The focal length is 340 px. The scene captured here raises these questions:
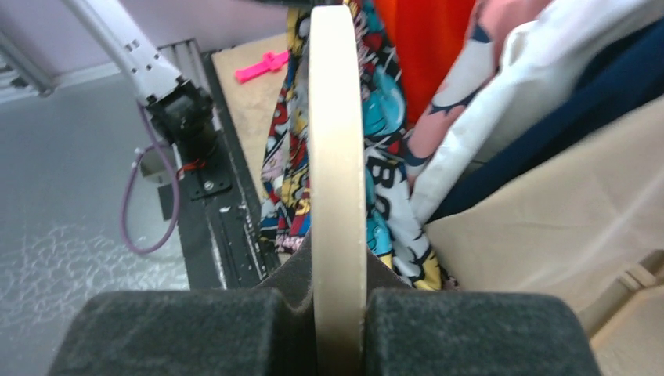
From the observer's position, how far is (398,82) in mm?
356

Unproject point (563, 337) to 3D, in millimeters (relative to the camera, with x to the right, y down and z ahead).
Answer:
(21, 13, 31)

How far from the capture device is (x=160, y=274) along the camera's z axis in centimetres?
49.7

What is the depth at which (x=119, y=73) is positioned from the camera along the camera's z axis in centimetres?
69.0

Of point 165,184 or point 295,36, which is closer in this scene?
point 295,36

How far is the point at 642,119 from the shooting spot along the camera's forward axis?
17.2 centimetres

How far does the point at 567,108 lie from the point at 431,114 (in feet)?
0.377

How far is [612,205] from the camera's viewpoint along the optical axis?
7.91 inches

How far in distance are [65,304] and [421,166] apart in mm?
523

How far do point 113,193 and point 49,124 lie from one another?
0.221 m

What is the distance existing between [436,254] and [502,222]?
131mm

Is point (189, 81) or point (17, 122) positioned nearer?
point (189, 81)

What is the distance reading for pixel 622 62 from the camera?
6.78 inches

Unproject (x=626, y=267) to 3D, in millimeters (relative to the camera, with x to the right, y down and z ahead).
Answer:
(348, 89, 405)

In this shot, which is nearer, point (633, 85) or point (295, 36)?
point (633, 85)

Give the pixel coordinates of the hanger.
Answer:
(337, 117)

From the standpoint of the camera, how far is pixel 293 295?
0.073 meters

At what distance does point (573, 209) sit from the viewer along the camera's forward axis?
8.51 inches
